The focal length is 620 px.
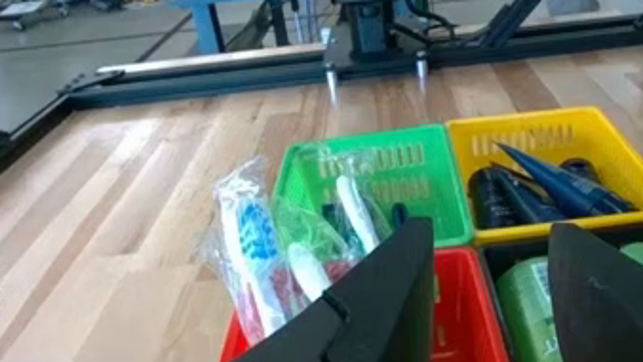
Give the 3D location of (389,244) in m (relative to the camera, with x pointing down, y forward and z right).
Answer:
(0.010, 0.094, 0.011)

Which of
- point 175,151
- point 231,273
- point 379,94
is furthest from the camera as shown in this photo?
point 379,94

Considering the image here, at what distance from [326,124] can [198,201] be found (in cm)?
16.4

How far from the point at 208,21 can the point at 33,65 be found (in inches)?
128.36

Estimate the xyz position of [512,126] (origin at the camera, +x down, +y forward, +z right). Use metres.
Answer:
(-0.040, 0.438, 0.141)

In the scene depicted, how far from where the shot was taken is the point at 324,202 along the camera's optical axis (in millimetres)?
463

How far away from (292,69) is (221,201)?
0.488 metres

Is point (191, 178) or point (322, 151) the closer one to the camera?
point (322, 151)

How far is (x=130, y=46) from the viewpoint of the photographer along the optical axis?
450.2cm

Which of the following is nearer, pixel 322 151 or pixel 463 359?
pixel 463 359

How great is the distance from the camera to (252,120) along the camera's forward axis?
686mm

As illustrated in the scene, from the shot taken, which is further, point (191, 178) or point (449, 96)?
point (449, 96)

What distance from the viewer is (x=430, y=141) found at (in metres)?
0.442

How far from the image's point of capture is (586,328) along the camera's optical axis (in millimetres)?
81

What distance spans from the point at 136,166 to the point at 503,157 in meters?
0.355

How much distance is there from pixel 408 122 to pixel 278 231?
0.330m

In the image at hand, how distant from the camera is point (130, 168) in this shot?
0.622m

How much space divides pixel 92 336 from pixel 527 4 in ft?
1.860

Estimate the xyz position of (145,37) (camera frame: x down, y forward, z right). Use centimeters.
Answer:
(-104.2, 469.6, -123.7)

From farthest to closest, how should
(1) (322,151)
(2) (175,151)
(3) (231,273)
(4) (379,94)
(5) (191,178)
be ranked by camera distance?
1. (4) (379,94)
2. (2) (175,151)
3. (5) (191,178)
4. (1) (322,151)
5. (3) (231,273)

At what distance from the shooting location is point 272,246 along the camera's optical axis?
0.293 metres

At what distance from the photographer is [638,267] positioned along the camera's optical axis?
0.258 feet

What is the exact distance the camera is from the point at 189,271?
1.464 ft
